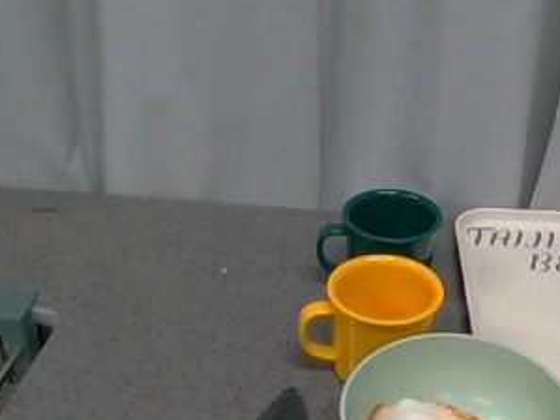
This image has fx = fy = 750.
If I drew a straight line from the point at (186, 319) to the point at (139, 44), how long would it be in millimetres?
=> Around 249 millimeters.
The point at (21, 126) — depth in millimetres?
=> Estimated at 728 millimeters.
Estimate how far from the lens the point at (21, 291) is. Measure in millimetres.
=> It's about 603 millimeters away.
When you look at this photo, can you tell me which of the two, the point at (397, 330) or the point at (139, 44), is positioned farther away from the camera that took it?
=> It's the point at (139, 44).
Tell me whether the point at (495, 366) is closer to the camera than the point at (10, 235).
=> yes
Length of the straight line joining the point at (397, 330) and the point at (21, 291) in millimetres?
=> Somewhere around 310 millimeters.
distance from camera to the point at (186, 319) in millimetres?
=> The point at (186, 319) sits about 573 millimeters away.
